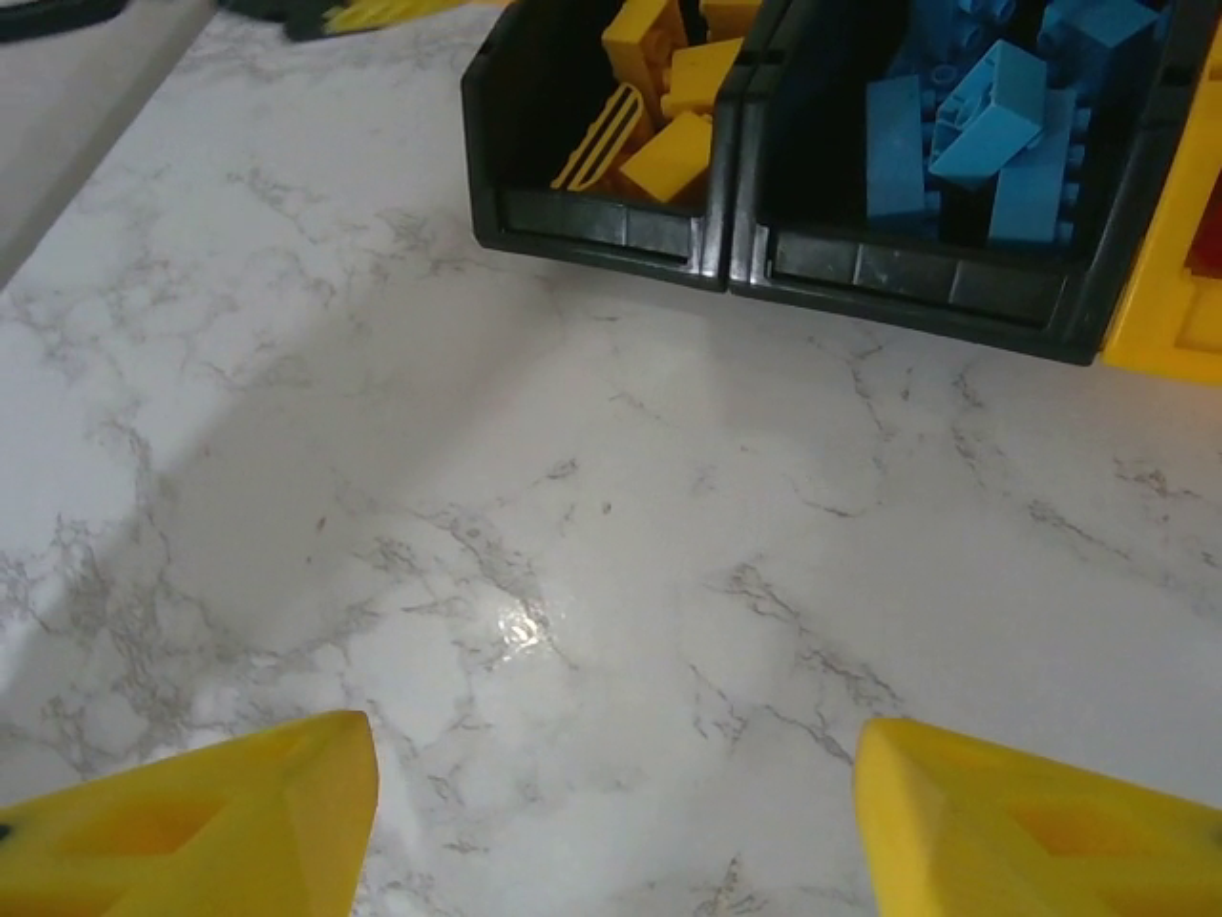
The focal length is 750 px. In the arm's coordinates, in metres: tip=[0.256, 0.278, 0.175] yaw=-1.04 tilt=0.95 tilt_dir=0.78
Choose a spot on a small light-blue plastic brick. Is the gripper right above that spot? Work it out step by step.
Small light-blue plastic brick: at (902, 205)
Where the gripper would land: (790, 810)
Error right in the picture ~ 0.063 m
Error up in the picture ~ 0.187 m
Picture right, in the arm's axes = (cos(yaw), sin(yaw)) = (cos(-1.04), sin(-1.04)) = (0.506, -0.862)
Picture up, in the arm's axes = (-sin(yaw), cos(yaw)) = (0.862, 0.506)
Move = error right * picture right + error up * picture up = 0.063 * (0.506, -0.862) + 0.187 * (0.862, 0.506) = (0.193, 0.040) m
Goal = tip + move = (0.256, 0.278) + (0.193, 0.040) = (0.449, 0.318) m
Distance to move = sqrt(0.193**2 + 0.040**2) = 0.197 m
Lined up (within 0.02 m)? 0.197 >= 0.02, so no
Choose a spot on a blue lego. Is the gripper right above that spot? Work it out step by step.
Blue lego: at (990, 115)
Where the gripper would land: (790, 810)
Error right in the picture ~ 0.091 m
Error up in the picture ~ 0.197 m
Picture right, in the arm's axes = (cos(yaw), sin(yaw)) = (cos(-1.04), sin(-1.04)) = (0.506, -0.862)
Picture up, in the arm's axes = (-sin(yaw), cos(yaw)) = (0.862, 0.506)
Move = error right * picture right + error up * picture up = 0.091 * (0.506, -0.862) + 0.197 * (0.862, 0.506) = (0.216, 0.021) m
Goal = tip + move = (0.256, 0.278) + (0.216, 0.021) = (0.472, 0.299) m
Distance to move = sqrt(0.216**2 + 0.021**2) = 0.217 m
Lined up (within 0.02 m)? 0.217 >= 0.02, so no
